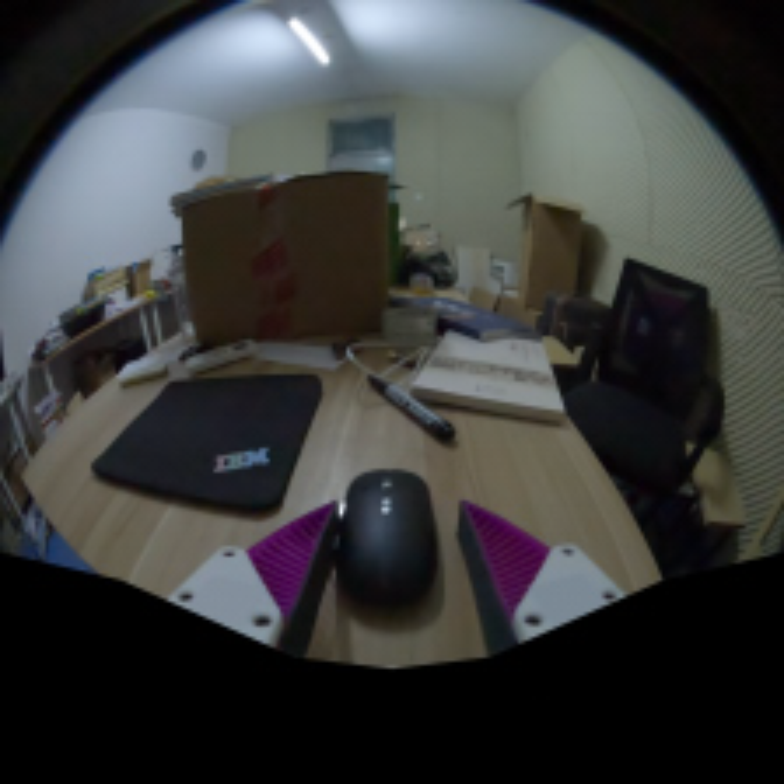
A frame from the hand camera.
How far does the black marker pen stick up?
Its top is 1.7 centimetres up.
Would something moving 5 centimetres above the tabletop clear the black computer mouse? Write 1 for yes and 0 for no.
1
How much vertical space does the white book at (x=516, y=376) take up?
It stands 1.9 centimetres high.
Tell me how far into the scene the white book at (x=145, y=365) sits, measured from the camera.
48.5 centimetres.
